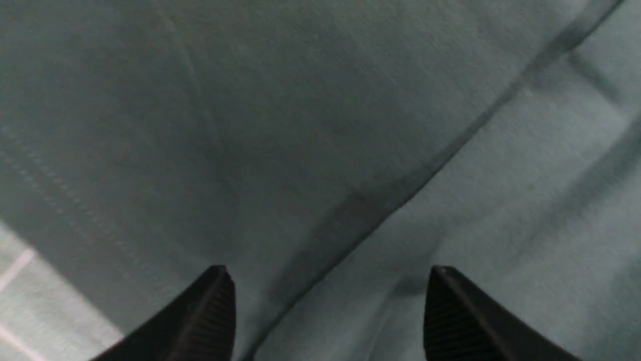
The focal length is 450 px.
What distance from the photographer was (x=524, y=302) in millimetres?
141

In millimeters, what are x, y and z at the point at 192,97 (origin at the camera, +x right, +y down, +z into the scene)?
(-36, -25, 125)

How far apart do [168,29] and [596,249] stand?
0.138m

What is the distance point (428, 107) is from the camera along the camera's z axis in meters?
0.125

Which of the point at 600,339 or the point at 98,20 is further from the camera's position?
the point at 600,339

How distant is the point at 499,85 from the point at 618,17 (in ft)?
0.111

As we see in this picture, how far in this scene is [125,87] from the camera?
0.124 meters

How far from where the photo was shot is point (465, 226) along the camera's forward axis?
13.4 cm

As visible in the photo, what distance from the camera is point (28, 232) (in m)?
0.135

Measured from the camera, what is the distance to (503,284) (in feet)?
0.458

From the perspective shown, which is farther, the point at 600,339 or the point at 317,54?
the point at 600,339

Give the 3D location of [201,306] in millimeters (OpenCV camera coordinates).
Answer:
(-25, 25, 93)

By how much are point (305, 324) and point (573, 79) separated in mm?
105

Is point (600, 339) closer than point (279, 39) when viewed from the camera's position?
No

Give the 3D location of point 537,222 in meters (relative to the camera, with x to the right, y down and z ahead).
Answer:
(0.063, 0.011, 0.134)

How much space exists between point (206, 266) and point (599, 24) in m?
0.128

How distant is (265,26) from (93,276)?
91 mm

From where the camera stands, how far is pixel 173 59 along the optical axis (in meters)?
0.122

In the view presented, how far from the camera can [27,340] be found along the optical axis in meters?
0.146

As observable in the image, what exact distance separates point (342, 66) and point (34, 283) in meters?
0.114

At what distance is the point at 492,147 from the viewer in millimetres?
128
